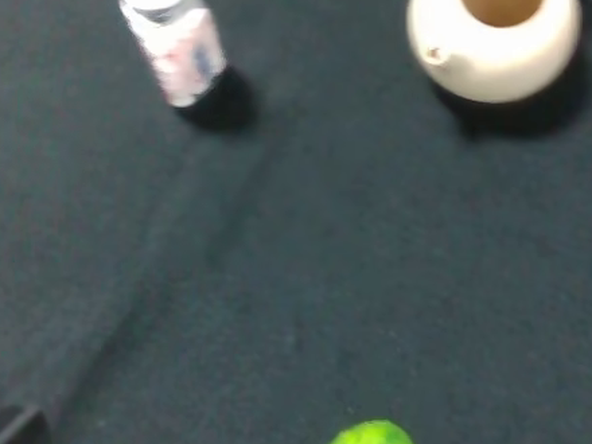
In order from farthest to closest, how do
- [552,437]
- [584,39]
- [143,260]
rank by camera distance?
[584,39]
[143,260]
[552,437]

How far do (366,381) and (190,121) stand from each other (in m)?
0.17

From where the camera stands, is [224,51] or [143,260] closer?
[143,260]

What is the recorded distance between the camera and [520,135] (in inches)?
17.89

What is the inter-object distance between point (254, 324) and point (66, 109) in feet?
0.54

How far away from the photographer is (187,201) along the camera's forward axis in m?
0.45

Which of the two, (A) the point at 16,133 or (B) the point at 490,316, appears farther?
(A) the point at 16,133

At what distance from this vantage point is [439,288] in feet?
1.39

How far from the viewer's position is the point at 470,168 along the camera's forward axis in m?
0.45

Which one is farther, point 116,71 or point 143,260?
point 116,71

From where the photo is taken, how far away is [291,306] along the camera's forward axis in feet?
1.39

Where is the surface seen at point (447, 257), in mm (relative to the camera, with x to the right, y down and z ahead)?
(80, 19, 430)

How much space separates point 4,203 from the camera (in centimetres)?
45.2

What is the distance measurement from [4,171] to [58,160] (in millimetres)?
29

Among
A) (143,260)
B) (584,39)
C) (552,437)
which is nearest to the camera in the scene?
(552,437)

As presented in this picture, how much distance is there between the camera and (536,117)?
45.8cm

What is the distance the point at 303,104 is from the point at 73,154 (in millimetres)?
129

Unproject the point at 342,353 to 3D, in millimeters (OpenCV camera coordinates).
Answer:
(24, 67, 415)

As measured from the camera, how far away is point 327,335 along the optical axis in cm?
41.8

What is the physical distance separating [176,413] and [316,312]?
0.280 feet

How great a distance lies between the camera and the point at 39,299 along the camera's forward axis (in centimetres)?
43.2

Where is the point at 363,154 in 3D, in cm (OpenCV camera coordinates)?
(3.8, -3.8, 45.3)

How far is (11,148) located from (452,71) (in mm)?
242
